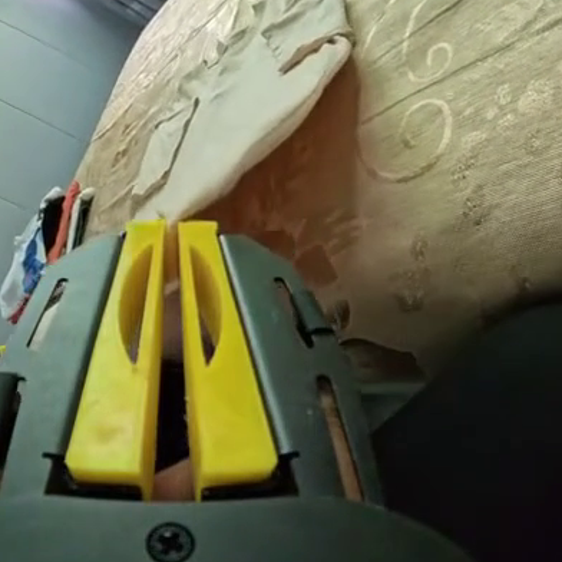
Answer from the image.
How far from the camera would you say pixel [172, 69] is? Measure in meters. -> 1.134 meters.
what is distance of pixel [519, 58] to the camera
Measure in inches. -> Around 11.8 inches.
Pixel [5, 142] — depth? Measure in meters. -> About 1.960 meters.
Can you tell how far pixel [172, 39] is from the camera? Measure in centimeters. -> Depth: 131.2 centimeters.
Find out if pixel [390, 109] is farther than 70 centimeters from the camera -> Nope
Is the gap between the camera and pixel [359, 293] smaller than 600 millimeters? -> Yep
